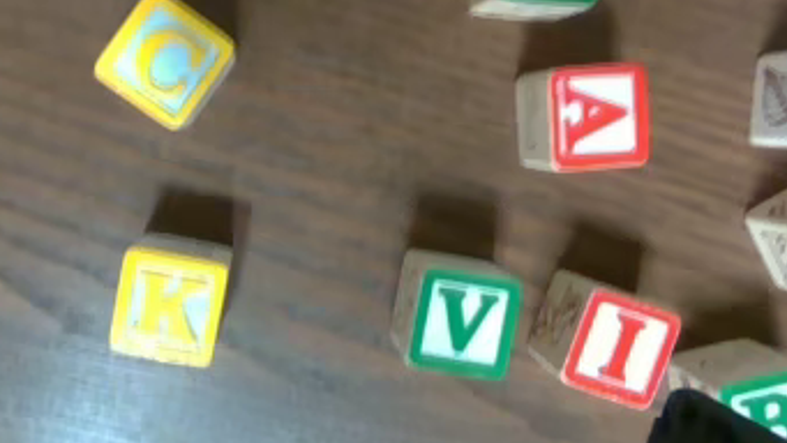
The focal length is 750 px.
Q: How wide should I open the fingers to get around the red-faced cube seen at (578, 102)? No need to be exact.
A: 0.04 meters
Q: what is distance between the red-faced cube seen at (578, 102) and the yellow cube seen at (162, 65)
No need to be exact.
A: Around 0.12 meters, point to point.
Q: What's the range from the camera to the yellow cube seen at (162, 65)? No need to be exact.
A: Depth: 0.21 meters.
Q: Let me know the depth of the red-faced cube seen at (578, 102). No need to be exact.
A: The red-faced cube seen at (578, 102) sits about 0.22 meters away.
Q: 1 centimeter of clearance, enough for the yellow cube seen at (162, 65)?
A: No
